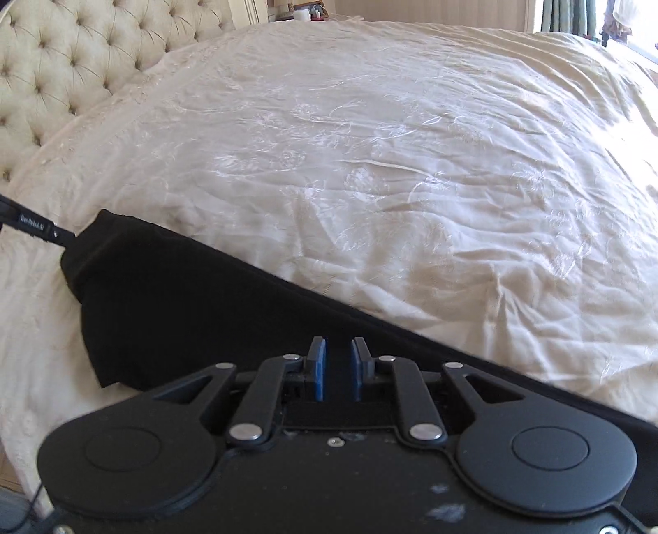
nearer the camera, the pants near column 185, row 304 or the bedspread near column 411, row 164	the pants
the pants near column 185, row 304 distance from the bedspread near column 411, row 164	31.0 cm
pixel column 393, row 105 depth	48.4 cm
